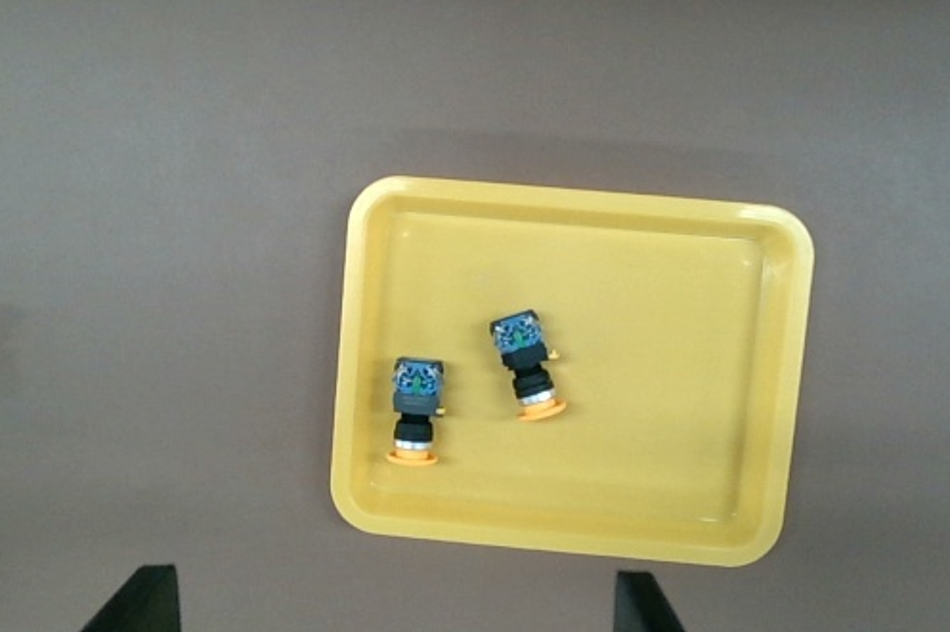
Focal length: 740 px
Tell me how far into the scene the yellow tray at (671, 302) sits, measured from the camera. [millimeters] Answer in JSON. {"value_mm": 556}
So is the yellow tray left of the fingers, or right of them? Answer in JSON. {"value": "right"}
